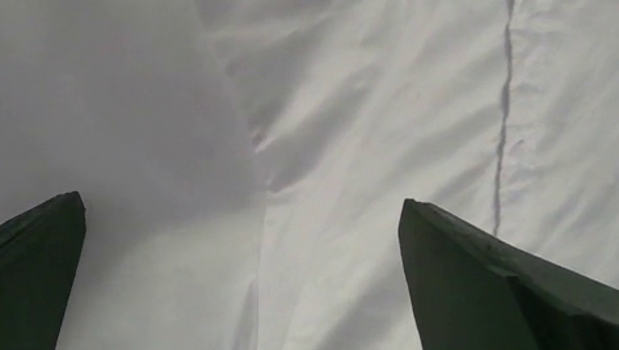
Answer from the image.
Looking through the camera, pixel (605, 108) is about 35.9 cm away.
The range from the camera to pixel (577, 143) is 35.3 cm.
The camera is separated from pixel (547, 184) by 34.9 cm.
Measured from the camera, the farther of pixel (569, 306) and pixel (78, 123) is pixel (78, 123).
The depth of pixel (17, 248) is 10.3 cm.
